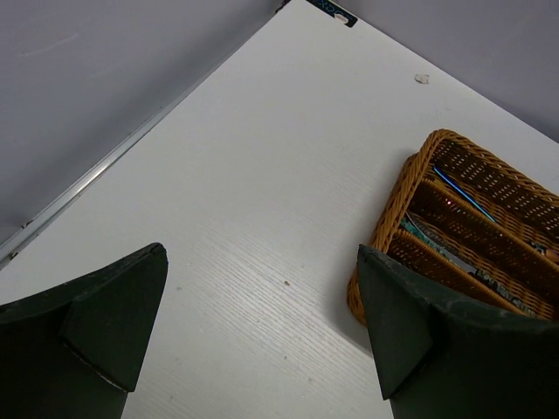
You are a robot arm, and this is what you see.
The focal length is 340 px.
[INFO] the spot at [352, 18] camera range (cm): 60.8
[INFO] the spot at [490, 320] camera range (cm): 6.8
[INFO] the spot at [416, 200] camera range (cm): 44.9
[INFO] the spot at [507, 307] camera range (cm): 37.5
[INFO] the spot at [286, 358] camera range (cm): 36.4
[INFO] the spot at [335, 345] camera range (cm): 38.0
